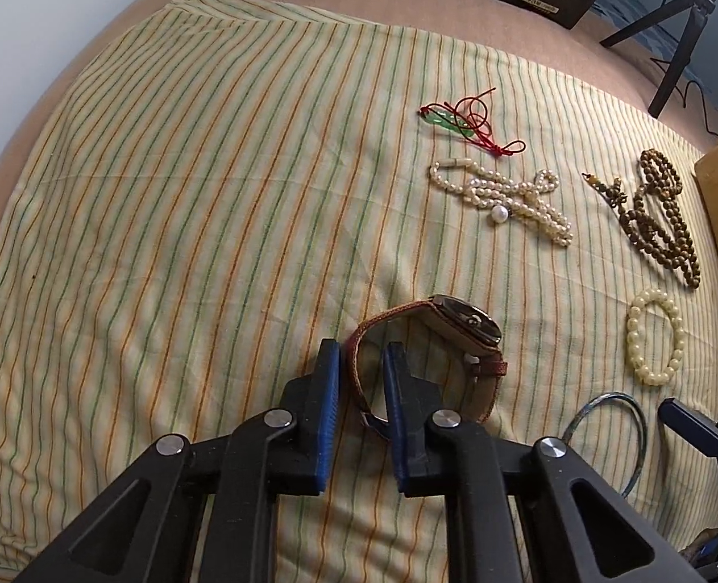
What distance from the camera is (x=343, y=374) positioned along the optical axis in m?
0.128

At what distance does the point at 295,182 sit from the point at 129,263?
82 mm

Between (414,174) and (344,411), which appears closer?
(344,411)

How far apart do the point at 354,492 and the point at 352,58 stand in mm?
223

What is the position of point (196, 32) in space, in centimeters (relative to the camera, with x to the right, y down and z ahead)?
(-11.0, -17.0, 16.8)

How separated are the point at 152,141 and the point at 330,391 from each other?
0.147 meters

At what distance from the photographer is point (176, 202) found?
13.6 cm

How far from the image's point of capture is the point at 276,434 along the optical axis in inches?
2.93

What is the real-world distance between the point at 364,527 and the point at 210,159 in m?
0.170

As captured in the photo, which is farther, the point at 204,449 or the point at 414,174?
the point at 414,174

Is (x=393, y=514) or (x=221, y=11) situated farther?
(x=221, y=11)

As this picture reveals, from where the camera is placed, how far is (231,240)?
13.6 centimetres

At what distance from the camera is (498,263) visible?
0.493ft

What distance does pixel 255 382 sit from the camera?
4.85 inches

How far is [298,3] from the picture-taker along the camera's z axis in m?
0.195

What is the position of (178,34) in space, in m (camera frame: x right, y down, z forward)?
(-0.124, -0.170, 0.165)

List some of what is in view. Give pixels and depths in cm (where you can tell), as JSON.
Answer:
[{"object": "striped cloth", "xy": [159, 223], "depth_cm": 13.3}, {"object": "pearl necklace", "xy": [506, 200]}, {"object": "red-strapped watch", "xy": [435, 342], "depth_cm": 13.4}, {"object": "brown bead string", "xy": [659, 214]}, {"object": "red cord charm", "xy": [463, 123]}]

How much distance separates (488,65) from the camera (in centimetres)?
19.5
